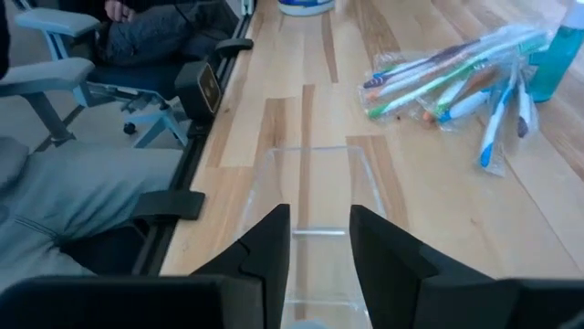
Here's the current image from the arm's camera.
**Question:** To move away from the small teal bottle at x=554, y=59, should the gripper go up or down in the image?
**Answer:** down

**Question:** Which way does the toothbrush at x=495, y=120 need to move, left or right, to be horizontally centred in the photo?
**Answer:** left

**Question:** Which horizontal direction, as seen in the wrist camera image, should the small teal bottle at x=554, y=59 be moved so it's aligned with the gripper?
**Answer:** left

